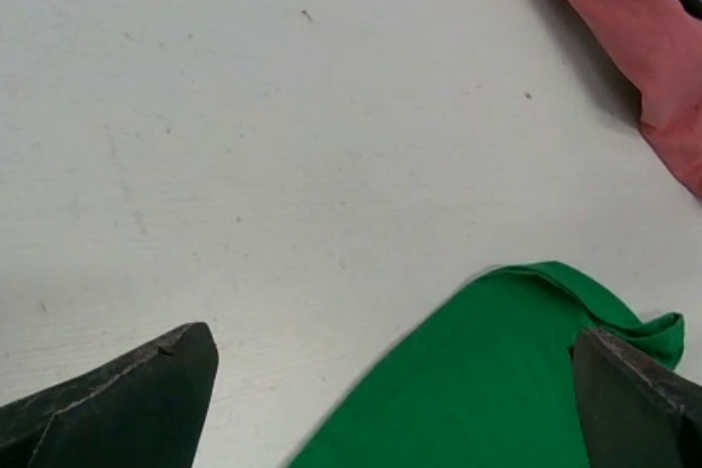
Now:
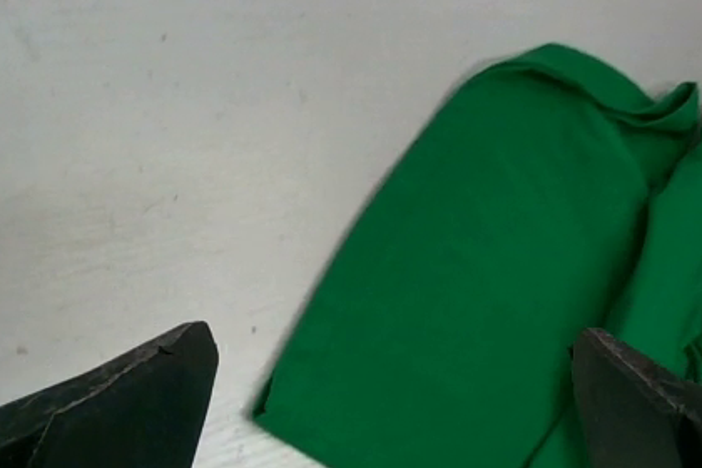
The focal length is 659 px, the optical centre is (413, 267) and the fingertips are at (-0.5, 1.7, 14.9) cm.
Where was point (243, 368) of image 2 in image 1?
out of view
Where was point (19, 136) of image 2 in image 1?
[127, 291]
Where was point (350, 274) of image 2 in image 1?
[364, 412]
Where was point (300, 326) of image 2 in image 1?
[307, 447]
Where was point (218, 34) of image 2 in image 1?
[279, 217]
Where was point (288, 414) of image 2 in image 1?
out of view
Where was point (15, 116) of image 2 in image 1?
[127, 276]
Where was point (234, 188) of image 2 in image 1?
[284, 335]
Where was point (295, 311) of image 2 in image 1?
[306, 433]
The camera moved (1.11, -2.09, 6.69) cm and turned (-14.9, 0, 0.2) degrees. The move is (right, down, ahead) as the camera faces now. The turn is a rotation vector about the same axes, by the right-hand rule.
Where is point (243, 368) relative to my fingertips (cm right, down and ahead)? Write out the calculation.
In image 1: out of view, so can't triangulate
Depth by eye ≈ 30.2 cm
Right of the camera = (x - centre x) · depth / focal length = (243 - 413) · 30.2 / 659 = -7.8 cm
Down from the camera = (y - centre y) · depth / focal length = (368 - 267) · 30.2 / 659 = 4.6 cm
Offset = (right, down, depth) - fingertips = (-7.8, 4.6, 30.2) - (-0.5, 1.7, 14.9) = (-7.3, 2.9, 15.3) cm
Between the fingers? no
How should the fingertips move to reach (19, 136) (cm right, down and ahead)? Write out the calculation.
In image 1: (127, 291)
Lens distortion: small
Corrected for the turn = (127, 291) rotated by (14.9, 0, -0.2) degrees = (120, 118)
Parallax in x = 120 - 19 = 101 px
Pixels from centre = 120 - 413 = -293 px
Depth = (focal length · move right - pixels from centre · move ahead) / parallax = (659 · 1.11 - (-293) · 6.69) / 101 = (731.49 - (-1960.17)) / 101 = 2691.66 / 101 = 26.7 cm
Right of the camera ≈ -16.2 cm
Down from the camera ≈ -5.4 cm
Offset = (right, down, depth) - fingertips = (-16.2, -5.4, 26.7) - (-0.5, 1.7, 14.9) = (-15.7, -7.1, 11.8) cm
Between the fingers? no
